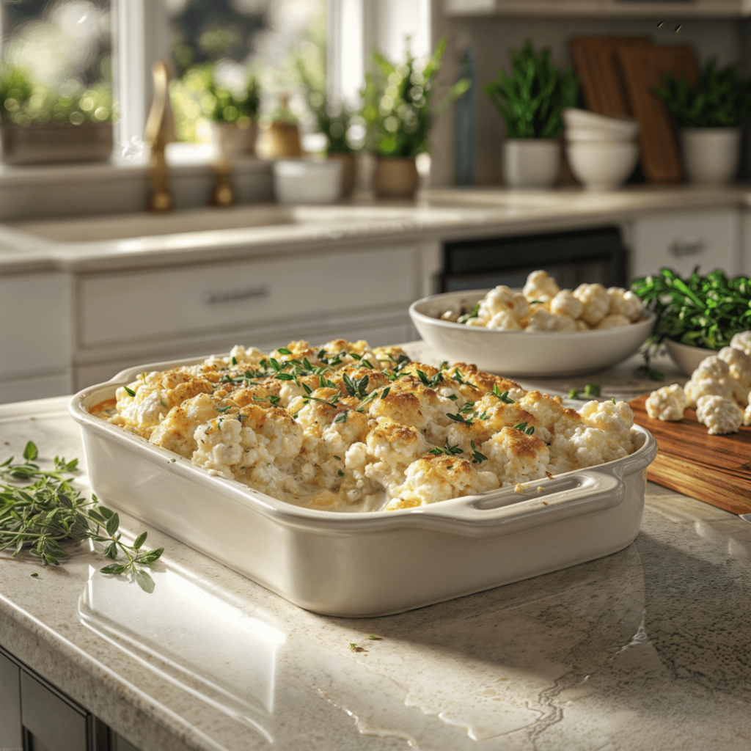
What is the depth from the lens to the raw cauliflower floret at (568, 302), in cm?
126.5
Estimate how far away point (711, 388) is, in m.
1.090
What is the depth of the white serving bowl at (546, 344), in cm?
126.2
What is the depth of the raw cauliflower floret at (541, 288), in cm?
133.6
